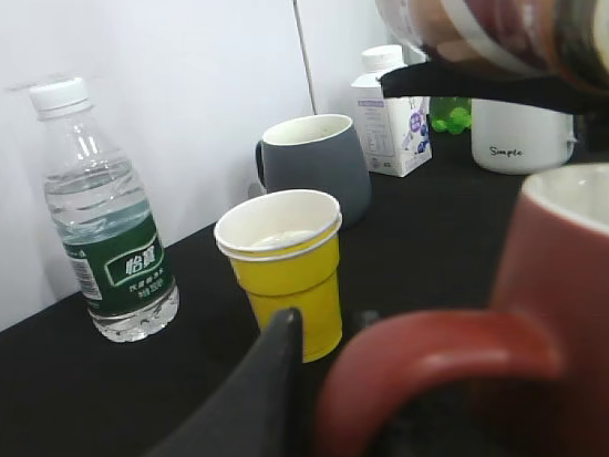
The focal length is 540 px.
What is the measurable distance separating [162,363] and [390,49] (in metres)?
0.36

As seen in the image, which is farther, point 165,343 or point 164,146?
point 164,146

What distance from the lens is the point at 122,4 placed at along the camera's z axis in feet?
1.41

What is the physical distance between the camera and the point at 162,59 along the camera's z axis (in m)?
0.46

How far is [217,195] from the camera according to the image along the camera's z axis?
52.6 cm

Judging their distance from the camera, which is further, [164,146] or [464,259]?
[164,146]

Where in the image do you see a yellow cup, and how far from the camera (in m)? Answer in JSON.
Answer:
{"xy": [285, 271], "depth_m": 0.289}

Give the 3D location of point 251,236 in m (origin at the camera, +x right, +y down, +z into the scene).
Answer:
(-0.032, 0.005, 0.335)

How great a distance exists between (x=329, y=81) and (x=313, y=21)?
66 mm

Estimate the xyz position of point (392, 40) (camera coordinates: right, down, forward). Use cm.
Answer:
(10.9, -23.2, 66.2)

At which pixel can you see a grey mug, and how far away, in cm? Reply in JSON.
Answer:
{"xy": [312, 159], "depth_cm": 43.5}

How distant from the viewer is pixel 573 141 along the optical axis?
48.3 cm

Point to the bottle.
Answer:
(512, 12)

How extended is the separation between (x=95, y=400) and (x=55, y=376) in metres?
0.05

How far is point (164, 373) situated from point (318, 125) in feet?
0.83

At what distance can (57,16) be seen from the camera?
40.0 centimetres

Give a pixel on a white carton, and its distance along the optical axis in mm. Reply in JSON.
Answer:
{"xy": [390, 111], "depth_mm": 520}

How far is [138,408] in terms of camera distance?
31.3 centimetres

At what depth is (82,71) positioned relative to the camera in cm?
42.0

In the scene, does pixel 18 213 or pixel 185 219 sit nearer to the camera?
pixel 18 213

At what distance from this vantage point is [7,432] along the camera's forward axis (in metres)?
0.32
